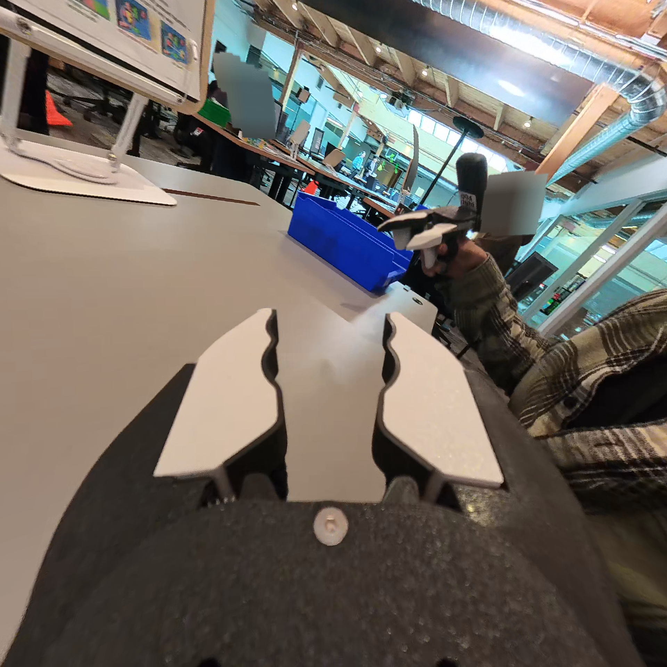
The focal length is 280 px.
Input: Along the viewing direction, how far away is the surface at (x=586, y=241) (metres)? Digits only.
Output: 4.56
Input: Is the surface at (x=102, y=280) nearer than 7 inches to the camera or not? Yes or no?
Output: No
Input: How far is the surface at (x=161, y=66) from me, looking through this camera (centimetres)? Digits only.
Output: 42
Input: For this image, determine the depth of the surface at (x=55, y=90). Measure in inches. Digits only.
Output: 129
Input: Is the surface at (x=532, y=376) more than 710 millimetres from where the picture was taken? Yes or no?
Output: No
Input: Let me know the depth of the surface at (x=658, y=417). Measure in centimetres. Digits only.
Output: 23
